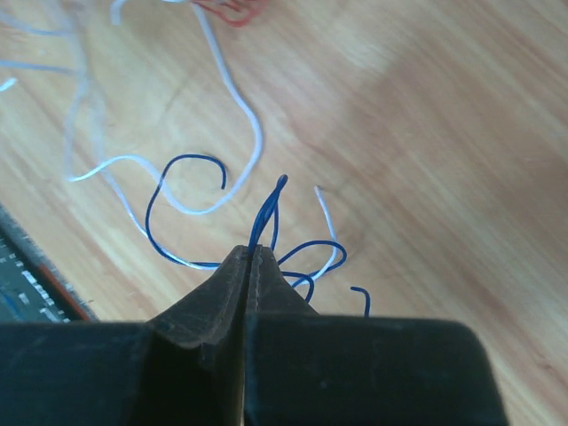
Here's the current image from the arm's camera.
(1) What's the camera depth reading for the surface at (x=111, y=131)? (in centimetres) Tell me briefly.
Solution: Roughly 23.5 centimeters.
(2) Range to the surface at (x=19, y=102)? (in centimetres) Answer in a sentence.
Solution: The camera is 26.5 centimeters from the surface at (x=19, y=102).
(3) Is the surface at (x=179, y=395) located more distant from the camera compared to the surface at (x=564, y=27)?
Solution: Nope.
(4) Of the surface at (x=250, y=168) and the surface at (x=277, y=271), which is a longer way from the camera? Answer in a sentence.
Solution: That's the surface at (x=250, y=168).
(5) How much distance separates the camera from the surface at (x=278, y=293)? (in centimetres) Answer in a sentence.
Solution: I'd say 9.5 centimeters.
